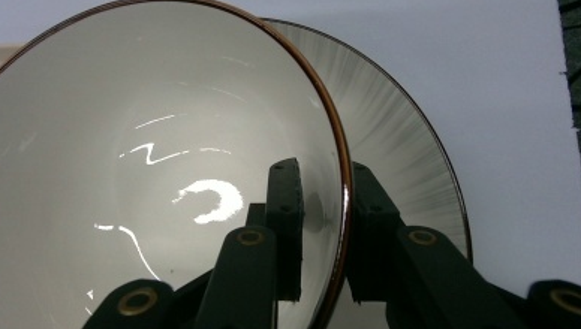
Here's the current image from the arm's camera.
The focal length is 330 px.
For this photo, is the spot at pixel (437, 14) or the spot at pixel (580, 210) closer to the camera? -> the spot at pixel (580, 210)
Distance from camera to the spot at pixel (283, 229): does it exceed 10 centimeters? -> no
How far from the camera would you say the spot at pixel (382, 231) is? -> 7.1 centimeters
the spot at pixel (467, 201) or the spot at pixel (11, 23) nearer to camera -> the spot at pixel (467, 201)
